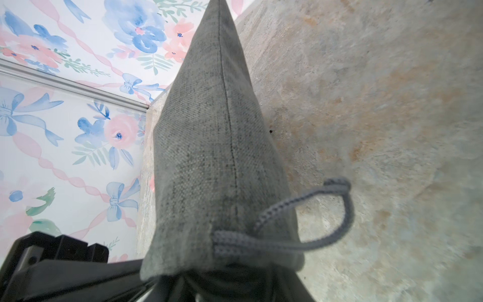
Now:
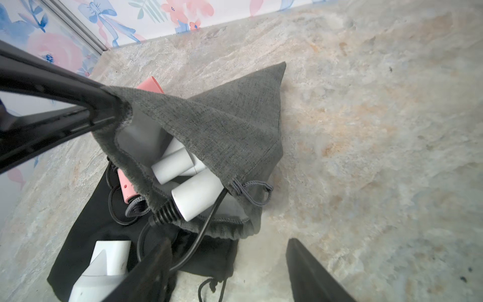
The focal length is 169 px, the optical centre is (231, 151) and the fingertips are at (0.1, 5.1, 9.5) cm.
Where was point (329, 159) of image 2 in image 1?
[361, 164]
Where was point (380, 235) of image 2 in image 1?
[461, 261]
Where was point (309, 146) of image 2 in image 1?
[332, 152]
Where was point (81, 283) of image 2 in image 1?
out of view
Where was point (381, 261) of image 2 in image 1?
[471, 298]
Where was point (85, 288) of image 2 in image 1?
out of view
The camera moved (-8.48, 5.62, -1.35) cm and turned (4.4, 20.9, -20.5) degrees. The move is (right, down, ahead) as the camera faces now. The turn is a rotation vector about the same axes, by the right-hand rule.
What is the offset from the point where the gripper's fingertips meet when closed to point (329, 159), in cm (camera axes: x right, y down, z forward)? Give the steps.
Match in image 1: (361, 164)
Lens distortion: small
Without the rotation = (361, 164) rotated by (-4.4, -20.9, 20.5) degrees = (272, 202)
Parallax in x = 272 - 329 = -57 px
Pixels from centre = 272 - 231 = 41 px
Depth = (focal length × move right - pixels from centre × move ahead) / parallax = (169 × (-8.48) - 41 × (-1.35)) / (-57) = (-1433.12 - (-55.35)) / (-57) = -1377.77 / (-57) = 24.2 cm
Right of the camera ≈ 14.2 cm
Down from the camera ≈ 1.2 cm
Offset = (right, down, depth) - fingertips = (14.2, 1.2, 24.2) - (0.1, 5.1, 9.5) = (14.1, -3.9, 14.7) cm
Would the fingertips close on that exact spot? no
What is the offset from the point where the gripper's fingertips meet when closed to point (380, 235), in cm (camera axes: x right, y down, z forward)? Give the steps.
Match in image 1: (461, 261)
Lens distortion: small
Without the rotation = (461, 261) rotated by (-4.4, -20.9, 20.5) degrees = (311, 294)
Parallax in x = 311 - 380 = -69 px
Pixels from centre = 311 - 231 = 80 px
Depth = (focal length × move right - pixels from centre × move ahead) / parallax = (169 × (-8.48) - 80 × (-1.35)) / (-69) = (-1433.12 - (-108)) / (-69) = -1325.12 / (-69) = 19.2 cm
Right of the camera ≈ 17.0 cm
Down from the camera ≈ 8.9 cm
Offset = (right, down, depth) - fingertips = (17.0, 8.9, 19.2) - (0.1, 5.1, 9.5) = (16.9, 3.8, 9.7) cm
Would the fingertips close on that exact spot? no
